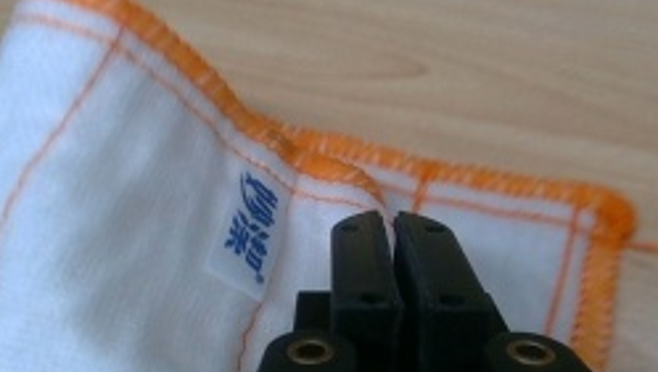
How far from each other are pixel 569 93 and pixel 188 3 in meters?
0.12

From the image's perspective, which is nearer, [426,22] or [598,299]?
[598,299]

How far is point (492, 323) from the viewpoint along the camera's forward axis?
74mm

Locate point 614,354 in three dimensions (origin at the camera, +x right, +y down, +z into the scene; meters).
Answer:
(0.057, 0.034, 0.111)

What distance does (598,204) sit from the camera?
4.93 inches

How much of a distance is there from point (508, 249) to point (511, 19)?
7.6 cm

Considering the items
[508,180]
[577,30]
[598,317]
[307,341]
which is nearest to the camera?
[307,341]

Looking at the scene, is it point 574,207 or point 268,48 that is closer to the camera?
point 574,207

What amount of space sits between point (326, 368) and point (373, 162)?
8.2 cm

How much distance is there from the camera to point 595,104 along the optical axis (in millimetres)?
147

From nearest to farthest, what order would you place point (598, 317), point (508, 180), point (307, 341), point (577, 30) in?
point (307, 341)
point (598, 317)
point (508, 180)
point (577, 30)

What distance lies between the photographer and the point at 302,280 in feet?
0.38

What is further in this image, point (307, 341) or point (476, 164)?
point (476, 164)

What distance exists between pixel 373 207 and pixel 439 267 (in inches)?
1.74

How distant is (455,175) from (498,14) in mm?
59

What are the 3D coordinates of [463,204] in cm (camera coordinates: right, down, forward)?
(3.2, 0.5, 13.5)

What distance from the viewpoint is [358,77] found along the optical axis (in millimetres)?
165

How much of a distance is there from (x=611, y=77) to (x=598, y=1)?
0.03 metres

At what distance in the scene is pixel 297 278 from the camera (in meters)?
0.12

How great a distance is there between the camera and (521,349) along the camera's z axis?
0.07 metres

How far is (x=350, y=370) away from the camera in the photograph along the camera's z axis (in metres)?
0.07

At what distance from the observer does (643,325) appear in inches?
4.47

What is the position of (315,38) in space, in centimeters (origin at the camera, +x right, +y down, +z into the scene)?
(-0.4, -4.4, 17.7)
